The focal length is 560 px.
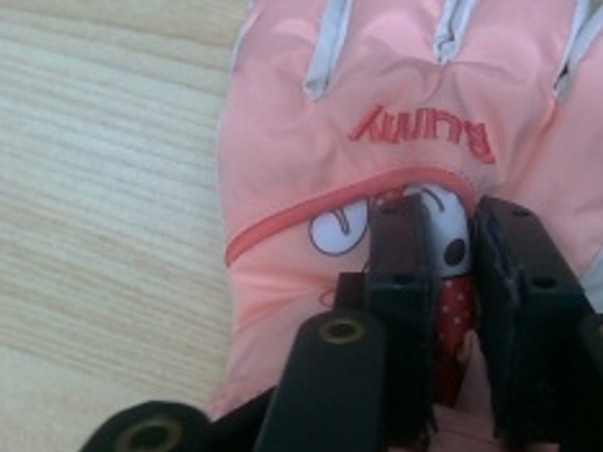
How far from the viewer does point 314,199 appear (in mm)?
101

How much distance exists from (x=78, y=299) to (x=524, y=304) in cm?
9.8

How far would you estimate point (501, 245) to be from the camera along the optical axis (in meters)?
0.083

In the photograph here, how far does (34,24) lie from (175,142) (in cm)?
5.3

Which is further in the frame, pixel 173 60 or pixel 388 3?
pixel 173 60

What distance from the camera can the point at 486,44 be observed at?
0.369ft

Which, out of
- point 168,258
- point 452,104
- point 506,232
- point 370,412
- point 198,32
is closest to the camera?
point 370,412

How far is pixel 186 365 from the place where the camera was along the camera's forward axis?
125 millimetres

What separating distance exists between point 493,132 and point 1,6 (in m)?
0.134

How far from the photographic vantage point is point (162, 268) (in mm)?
132

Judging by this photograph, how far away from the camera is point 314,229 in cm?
9.9

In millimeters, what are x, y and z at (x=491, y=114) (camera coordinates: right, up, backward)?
(38, 23, -108)

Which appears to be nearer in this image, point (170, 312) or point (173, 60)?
point (170, 312)

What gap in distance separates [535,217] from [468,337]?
0.91 inches

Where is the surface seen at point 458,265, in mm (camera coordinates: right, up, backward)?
(27, -7, -94)

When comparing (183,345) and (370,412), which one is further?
(183,345)

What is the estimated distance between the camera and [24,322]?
130 millimetres

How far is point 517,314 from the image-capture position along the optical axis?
0.237ft

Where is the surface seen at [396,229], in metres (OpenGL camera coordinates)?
(0.015, -0.001, -0.088)

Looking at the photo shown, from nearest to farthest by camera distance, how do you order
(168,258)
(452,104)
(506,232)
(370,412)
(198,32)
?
(370,412) < (506,232) < (452,104) < (168,258) < (198,32)

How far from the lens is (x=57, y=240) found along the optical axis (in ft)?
0.446

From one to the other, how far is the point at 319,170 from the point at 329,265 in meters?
0.020

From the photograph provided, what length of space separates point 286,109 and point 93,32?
7.6 cm
